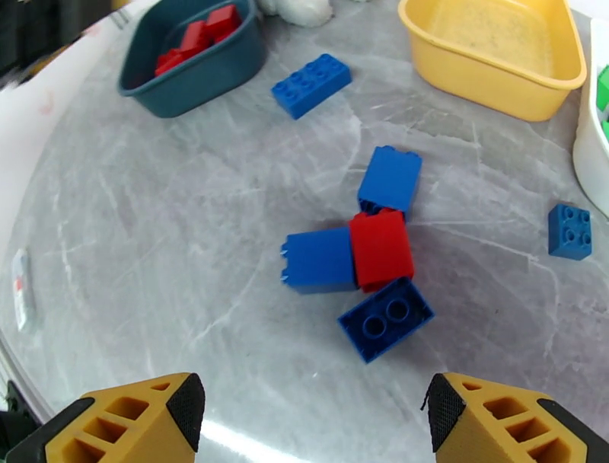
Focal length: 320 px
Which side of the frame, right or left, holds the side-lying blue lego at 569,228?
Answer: right
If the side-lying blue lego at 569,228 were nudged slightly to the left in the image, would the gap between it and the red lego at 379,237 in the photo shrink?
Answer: yes
